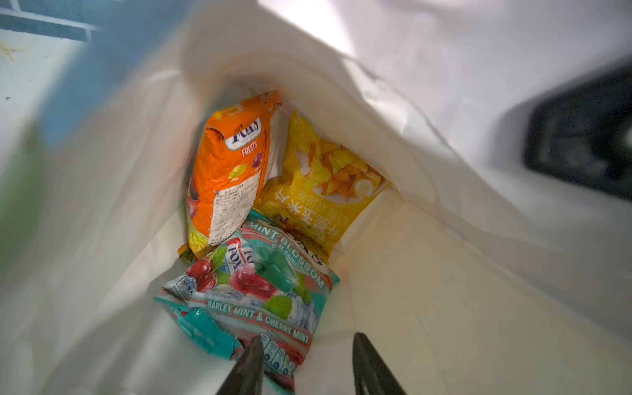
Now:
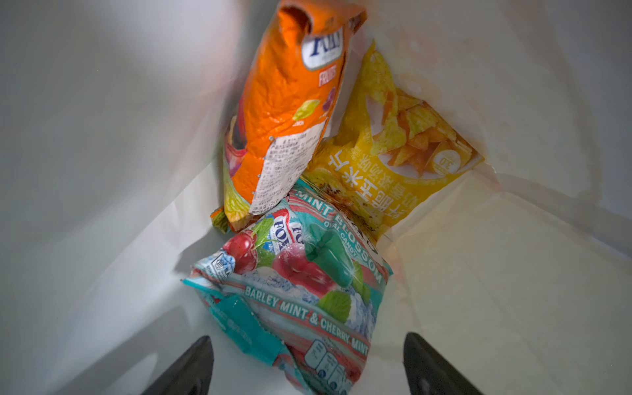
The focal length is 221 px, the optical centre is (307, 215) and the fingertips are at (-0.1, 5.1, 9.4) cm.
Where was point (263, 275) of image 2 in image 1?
[221, 291]
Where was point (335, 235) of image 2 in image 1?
[280, 253]
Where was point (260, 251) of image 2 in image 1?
[218, 272]
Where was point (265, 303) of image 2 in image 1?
[222, 311]
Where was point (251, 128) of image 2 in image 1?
[200, 187]
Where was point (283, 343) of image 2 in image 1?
[236, 338]
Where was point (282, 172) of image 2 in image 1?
[229, 212]
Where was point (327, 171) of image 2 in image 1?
[275, 204]
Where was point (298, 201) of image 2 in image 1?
[249, 230]
